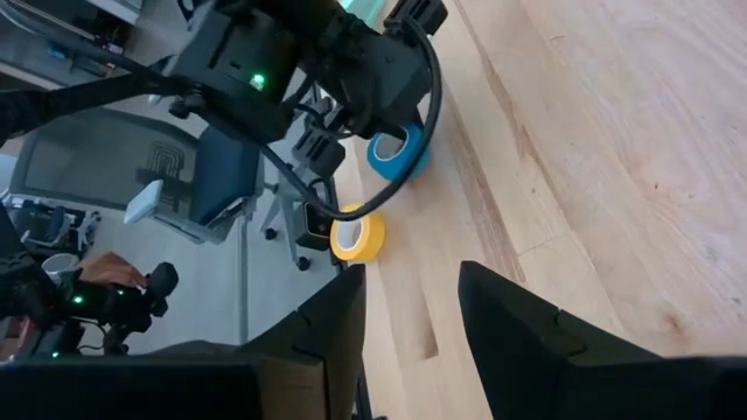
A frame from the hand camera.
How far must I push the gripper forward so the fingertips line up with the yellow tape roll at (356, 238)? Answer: Approx. 274 millimeters.
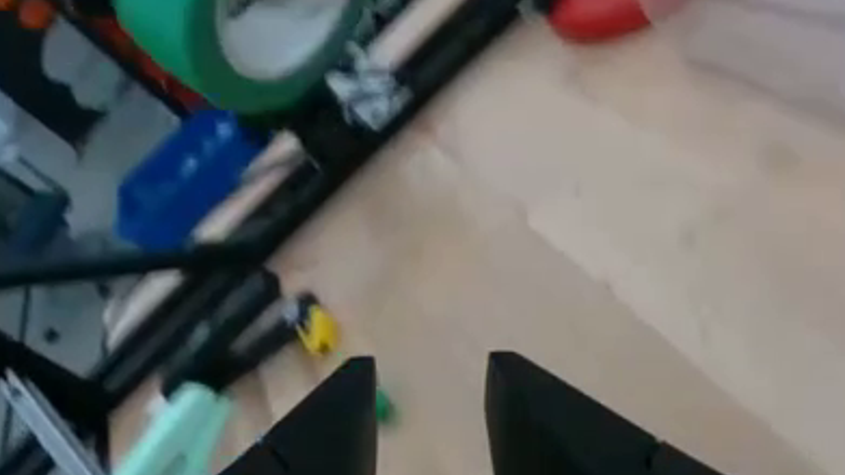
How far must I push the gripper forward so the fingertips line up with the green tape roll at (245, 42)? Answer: Approx. 73 millimeters.
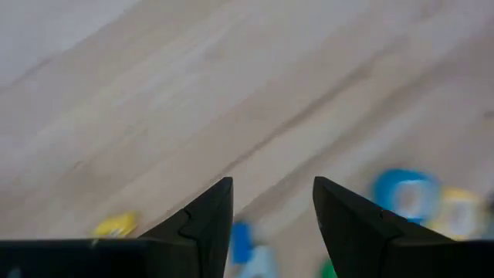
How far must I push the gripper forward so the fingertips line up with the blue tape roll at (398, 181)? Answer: Approx. 142 millimeters.
